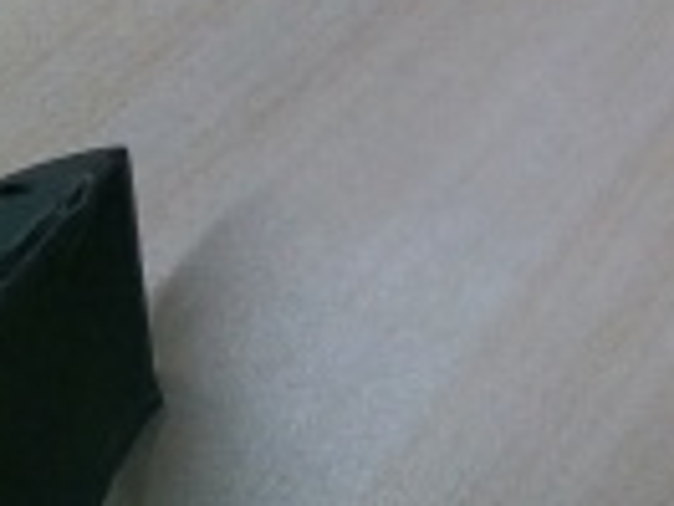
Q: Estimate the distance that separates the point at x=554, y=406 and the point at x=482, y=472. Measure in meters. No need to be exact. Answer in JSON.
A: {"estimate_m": 0.01}
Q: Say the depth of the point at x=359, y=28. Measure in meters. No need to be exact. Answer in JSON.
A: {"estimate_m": 0.12}
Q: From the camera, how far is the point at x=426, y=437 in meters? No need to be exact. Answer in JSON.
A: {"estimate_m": 0.10}
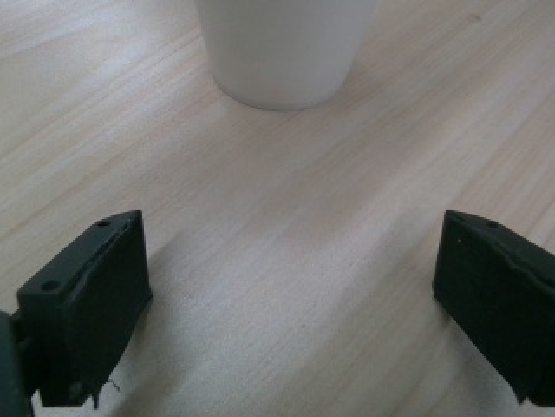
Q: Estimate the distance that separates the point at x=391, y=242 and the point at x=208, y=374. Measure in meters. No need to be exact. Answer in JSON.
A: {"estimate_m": 0.06}
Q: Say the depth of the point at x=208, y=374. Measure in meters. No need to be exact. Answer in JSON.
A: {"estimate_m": 0.09}
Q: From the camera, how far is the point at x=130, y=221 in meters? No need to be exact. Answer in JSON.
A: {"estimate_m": 0.08}
